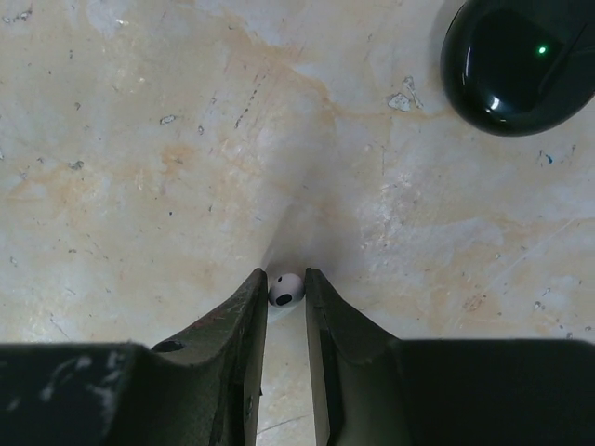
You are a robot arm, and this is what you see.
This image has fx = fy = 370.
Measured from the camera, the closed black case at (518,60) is 0.11 metres away.
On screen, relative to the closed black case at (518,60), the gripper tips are lower.
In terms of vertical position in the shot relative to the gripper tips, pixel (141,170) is further up.
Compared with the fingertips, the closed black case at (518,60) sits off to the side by 0.07 metres to the right.
